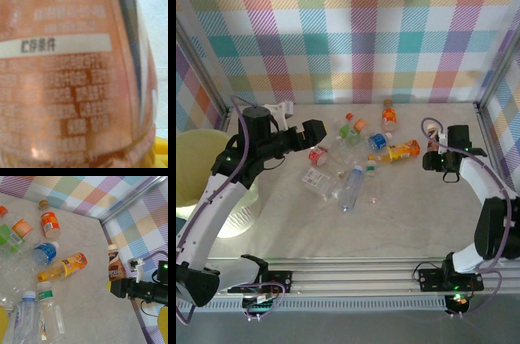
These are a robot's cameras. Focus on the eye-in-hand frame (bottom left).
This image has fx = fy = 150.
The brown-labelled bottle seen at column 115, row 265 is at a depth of 50.8 centimetres.
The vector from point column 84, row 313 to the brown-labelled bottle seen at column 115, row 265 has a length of 20.4 centimetres.
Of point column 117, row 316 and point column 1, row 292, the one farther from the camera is point column 117, row 316.
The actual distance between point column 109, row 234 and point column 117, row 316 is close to 49.2 centimetres.
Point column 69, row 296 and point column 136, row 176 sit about 60.3 centimetres from each other.
